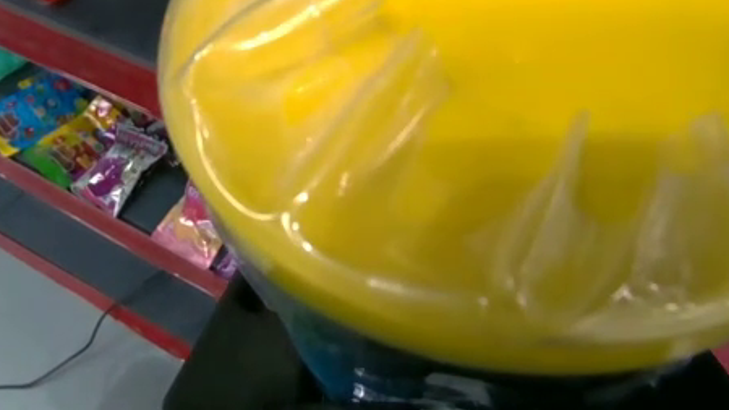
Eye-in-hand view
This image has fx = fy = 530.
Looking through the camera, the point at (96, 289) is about 1.22 meters away.
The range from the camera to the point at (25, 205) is 1.33 meters.
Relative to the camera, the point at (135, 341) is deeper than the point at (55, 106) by 0.30 meters.
